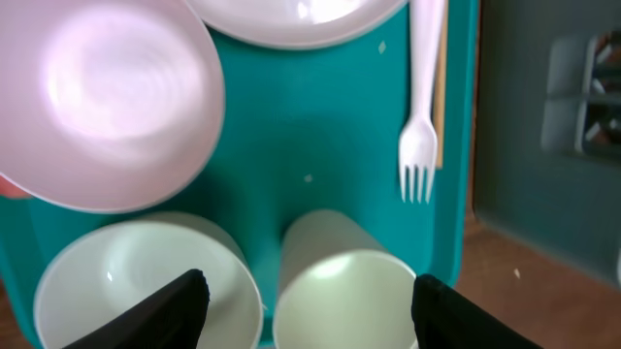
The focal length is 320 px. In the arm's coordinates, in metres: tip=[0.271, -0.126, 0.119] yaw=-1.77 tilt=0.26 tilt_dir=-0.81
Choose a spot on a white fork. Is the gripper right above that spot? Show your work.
White fork: at (419, 139)
Going straight down, the gripper lands at: (282, 181)
Gap right in the image ≈ 0.092 m
Gap up in the image ≈ 0.029 m
Image right, in the arm's axes = (cos(yaw), sin(yaw)) = (cos(-1.77), sin(-1.77)) = (-0.198, -0.980)
Image up, in the arm's axes = (-sin(yaw), cos(yaw)) = (0.980, -0.198)
Move = gap right × image right + gap up × image up = 0.092 × (-0.198, -0.980) + 0.029 × (0.980, -0.198) = (0.010, -0.096) m
Target = tip + move = (0.271, -0.126) + (0.010, -0.096) = (0.281, -0.222) m
Distance to move = √(0.010² + (-0.096)²) = 0.097 m
Lined up (within 0.02 m)? 0.097 ≥ 0.02, so no
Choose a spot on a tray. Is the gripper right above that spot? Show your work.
Tray: at (305, 158)
Going straight down, the gripper lands at: (282, 181)
Gap right in the image ≈ 0.016 m
Gap up in the image ≈ 0.015 m
Image right, in the arm's axes = (cos(yaw), sin(yaw)) = (cos(-1.77), sin(-1.77)) = (-0.198, -0.980)
Image up, in the arm's axes = (-sin(yaw), cos(yaw)) = (0.980, -0.198)
Move = gap right × image right + gap up × image up = 0.016 × (-0.198, -0.980) + 0.015 × (0.980, -0.198) = (0.012, -0.019) m
Target = tip + move = (0.271, -0.126) + (0.012, -0.019) = (0.283, -0.145) m
Distance to move = √(0.012² + (-0.019)²) = 0.022 m
Lined up (within 0.02 m)? 0.022 ≥ 0.02, so no
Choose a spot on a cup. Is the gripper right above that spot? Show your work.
Cup: at (343, 305)
Going straight down, the gripper lands at: (282, 181)
Gap right in the image ≈ 0.036 m
Gap up in the image ≈ -0.074 m
Image right, in the arm's axes = (cos(yaw), sin(yaw)) = (cos(-1.77), sin(-1.77)) = (-0.198, -0.980)
Image up, in the arm's axes = (-sin(yaw), cos(yaw)) = (0.980, -0.198)
Move = gap right × image right + gap up × image up = 0.036 × (-0.198, -0.980) + (-0.074) × (0.980, -0.198) = (-0.080, -0.021) m
Target = tip + move = (0.271, -0.126) + (-0.080, -0.021) = (0.191, -0.147) m
Distance to move = √((-0.080)² + (-0.021)²) = 0.083 m
Lined up (within 0.02 m)? 0.083 ≥ 0.02, so no
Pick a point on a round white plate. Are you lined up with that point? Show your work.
Round white plate: at (296, 24)
Going straight down, the gripper lands at: (282, 181)
Gap right in the image ≈ 0.009 m
Gap up in the image ≈ 0.097 m
Image right, in the arm's axes = (cos(yaw), sin(yaw)) = (cos(-1.77), sin(-1.77)) = (-0.198, -0.980)
Image up, in the arm's axes = (-sin(yaw), cos(yaw)) = (0.980, -0.198)
Move = gap right × image right + gap up × image up = 0.009 × (-0.198, -0.980) + 0.097 × (0.980, -0.198) = (0.093, -0.028) m
Target = tip + move = (0.271, -0.126) + (0.093, -0.028) = (0.364, -0.154) m
Distance to move = √(0.093² + (-0.028)²) = 0.097 m
Lined up (within 0.02 m)? 0.097 ≥ 0.02, so no
